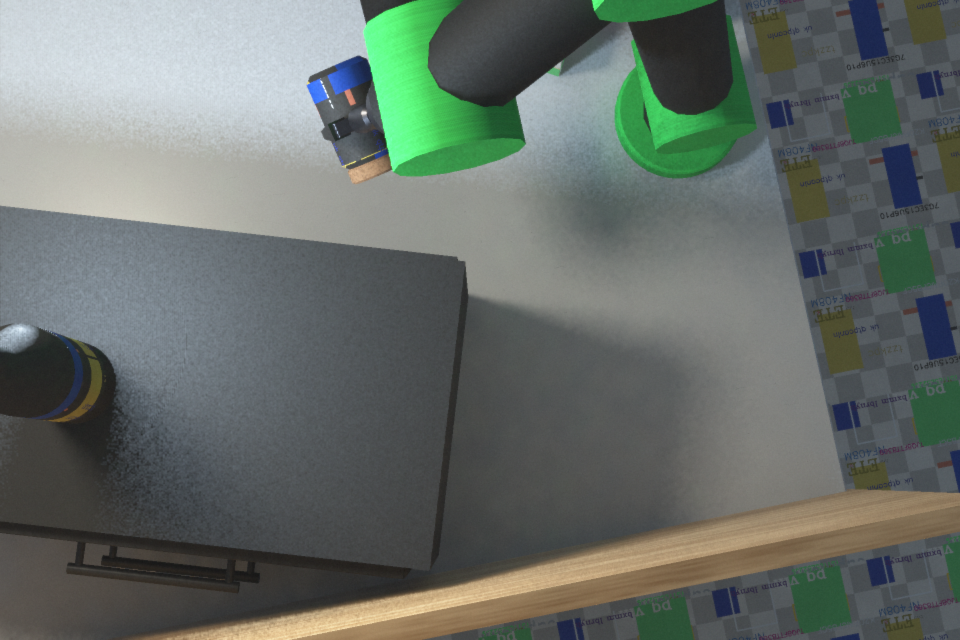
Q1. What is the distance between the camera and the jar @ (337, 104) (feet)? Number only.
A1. 4.8

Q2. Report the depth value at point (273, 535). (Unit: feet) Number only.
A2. 4.9

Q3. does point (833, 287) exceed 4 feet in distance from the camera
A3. yes

